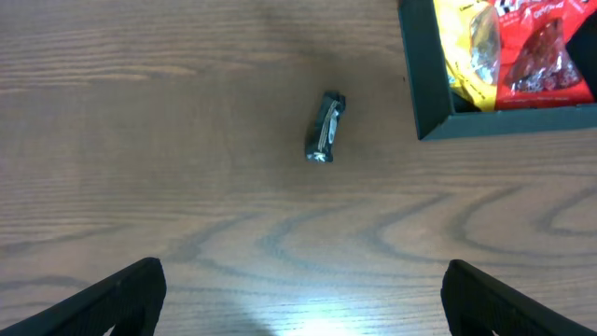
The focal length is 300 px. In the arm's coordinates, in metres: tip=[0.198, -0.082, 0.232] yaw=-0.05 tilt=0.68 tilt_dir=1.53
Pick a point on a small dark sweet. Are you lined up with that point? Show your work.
Small dark sweet: pixel (320, 140)
Spot straight below the gripper: (301, 247)
Offset right in the picture: about 0.019 m
Offset up in the picture: about 0.115 m
Picture right, in the arm's axes = (cos(yaw), sin(yaw)) = (cos(-0.05), sin(-0.05)) = (0.999, -0.050)
Picture up, in the arm's axes = (-sin(yaw), cos(yaw)) = (0.050, 0.999)
Move = offset right * picture right + offset up * picture up = 0.019 * (0.999, -0.050) + 0.115 * (0.050, 0.999) = (0.025, 0.114) m
New position = tip + move = (0.198, -0.082) + (0.025, 0.114) = (0.223, 0.032) m
Distance to move = sqrt(0.025^2 + 0.114^2) = 0.117 m
Lined up (within 0.02 m)? 0.117 >= 0.02, so no
